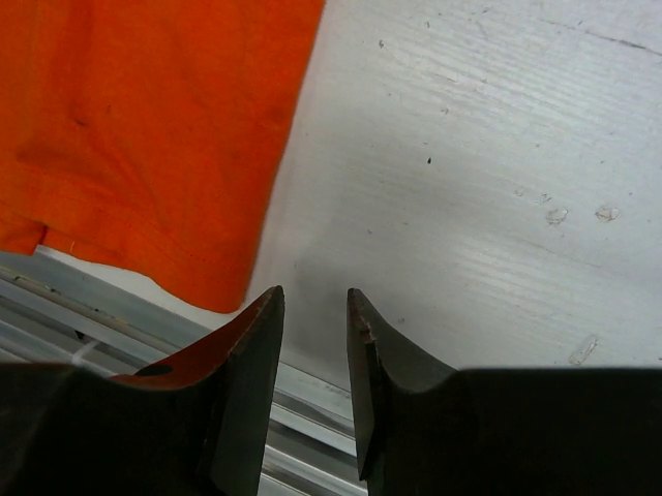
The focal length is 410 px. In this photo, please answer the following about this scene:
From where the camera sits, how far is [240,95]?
0.149 m

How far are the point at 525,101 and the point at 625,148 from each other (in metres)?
0.035

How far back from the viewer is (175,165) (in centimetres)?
16.1

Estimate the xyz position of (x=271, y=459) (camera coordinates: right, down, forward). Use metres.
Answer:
(-0.029, 0.100, 0.196)

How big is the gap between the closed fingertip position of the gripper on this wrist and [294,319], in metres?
0.028

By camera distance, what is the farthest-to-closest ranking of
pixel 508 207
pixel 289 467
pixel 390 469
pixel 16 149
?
pixel 289 467
pixel 16 149
pixel 508 207
pixel 390 469

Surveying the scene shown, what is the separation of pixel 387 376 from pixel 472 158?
0.097 m

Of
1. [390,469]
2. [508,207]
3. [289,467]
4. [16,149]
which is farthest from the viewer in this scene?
[289,467]

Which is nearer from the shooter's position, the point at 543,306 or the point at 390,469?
the point at 390,469

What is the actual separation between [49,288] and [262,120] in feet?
0.488

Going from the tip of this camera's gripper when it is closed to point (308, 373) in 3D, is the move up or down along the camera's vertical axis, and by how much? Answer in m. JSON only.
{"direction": "down", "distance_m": 0.036}

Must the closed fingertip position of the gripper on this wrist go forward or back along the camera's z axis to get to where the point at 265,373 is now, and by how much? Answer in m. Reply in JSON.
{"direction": "back", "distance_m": 0.039}

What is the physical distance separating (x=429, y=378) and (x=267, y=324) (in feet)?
0.178

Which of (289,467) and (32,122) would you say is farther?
(289,467)

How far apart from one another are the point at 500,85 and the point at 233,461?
0.441 ft

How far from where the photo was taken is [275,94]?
0.147m

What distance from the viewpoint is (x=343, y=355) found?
0.173 metres

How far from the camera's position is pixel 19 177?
0.548 feet

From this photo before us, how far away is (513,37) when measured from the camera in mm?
130

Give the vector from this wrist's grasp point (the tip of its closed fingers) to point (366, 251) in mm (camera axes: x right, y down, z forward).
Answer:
(20, -18, 9)

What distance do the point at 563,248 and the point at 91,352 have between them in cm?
22.1

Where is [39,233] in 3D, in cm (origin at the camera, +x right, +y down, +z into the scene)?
(-13.3, -1.0, 18.2)

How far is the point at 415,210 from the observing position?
151mm

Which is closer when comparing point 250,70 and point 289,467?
point 250,70

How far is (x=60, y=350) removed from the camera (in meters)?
0.209

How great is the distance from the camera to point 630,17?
122 millimetres

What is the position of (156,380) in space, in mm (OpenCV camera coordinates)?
(-30, 21, 68)
